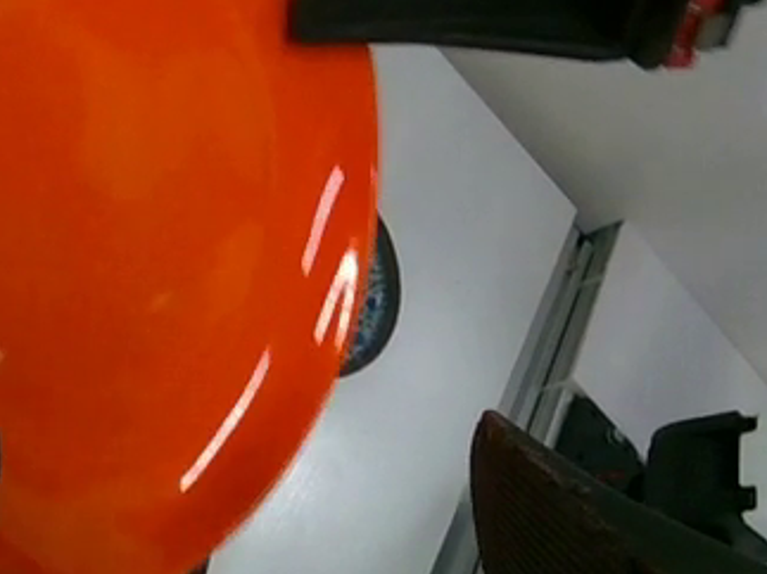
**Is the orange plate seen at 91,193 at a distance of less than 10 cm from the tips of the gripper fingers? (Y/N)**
Y

